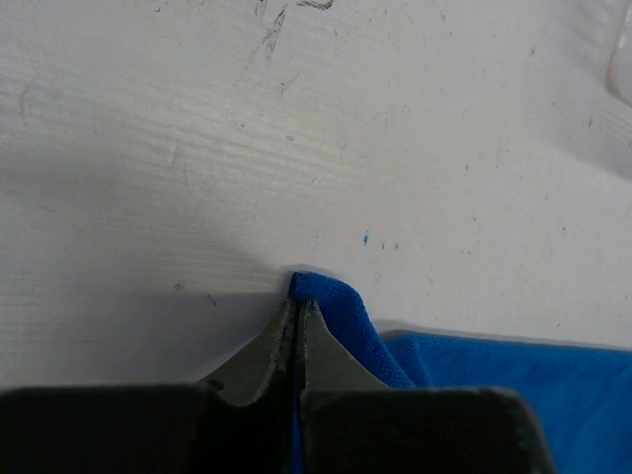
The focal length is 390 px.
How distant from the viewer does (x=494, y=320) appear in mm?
224

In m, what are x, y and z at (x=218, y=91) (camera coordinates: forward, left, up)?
(0.123, 0.033, 0.048)

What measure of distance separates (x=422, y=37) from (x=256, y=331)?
0.137 meters

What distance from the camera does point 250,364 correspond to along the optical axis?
8.4 centimetres

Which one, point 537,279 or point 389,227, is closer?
point 389,227

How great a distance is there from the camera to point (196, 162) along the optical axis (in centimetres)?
12.4

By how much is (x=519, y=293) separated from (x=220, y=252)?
0.186m

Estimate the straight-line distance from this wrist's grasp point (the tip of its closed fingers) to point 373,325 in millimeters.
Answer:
45

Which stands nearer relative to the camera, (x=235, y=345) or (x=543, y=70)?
(x=235, y=345)

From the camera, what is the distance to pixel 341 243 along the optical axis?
0.159 metres

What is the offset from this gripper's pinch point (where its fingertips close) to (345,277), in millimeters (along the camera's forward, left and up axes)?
(15, -18, 8)

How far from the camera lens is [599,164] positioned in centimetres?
25.1

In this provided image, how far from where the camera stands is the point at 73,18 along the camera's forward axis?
101 millimetres

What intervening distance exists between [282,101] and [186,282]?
71 mm

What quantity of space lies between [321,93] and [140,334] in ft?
0.343

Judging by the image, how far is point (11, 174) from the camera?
0.101 m

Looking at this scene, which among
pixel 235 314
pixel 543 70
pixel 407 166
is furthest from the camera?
pixel 543 70

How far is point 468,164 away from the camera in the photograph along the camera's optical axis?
18.8cm

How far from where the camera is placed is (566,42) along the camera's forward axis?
0.208 m

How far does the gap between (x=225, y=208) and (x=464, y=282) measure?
135 mm

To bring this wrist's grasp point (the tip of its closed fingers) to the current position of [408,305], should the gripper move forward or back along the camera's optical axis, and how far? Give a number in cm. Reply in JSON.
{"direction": "forward", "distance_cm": 3.7}

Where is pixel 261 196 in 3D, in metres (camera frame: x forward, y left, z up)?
(0.137, 0.022, 0.016)

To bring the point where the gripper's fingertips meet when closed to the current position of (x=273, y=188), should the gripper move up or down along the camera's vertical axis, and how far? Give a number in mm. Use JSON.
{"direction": "up", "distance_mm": 43}

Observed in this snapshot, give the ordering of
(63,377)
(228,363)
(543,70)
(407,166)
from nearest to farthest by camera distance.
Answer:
1. (228,363)
2. (63,377)
3. (407,166)
4. (543,70)

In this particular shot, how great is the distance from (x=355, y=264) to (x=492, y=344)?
11.5 centimetres

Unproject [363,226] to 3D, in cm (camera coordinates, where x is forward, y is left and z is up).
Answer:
(16.3, -1.7, 0.6)

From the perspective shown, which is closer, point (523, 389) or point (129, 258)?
point (129, 258)
